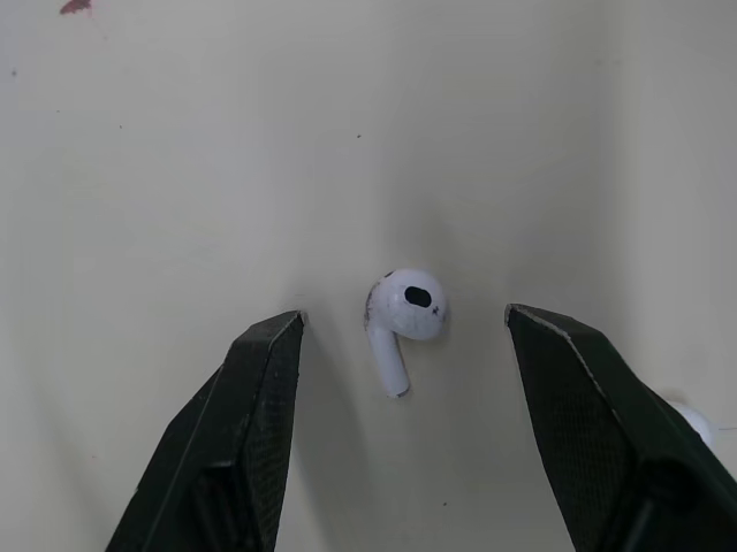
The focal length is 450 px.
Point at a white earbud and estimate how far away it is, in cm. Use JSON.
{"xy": [402, 314], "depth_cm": 9.5}
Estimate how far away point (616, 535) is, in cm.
6.2
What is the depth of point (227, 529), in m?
0.06
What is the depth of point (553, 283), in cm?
10.1
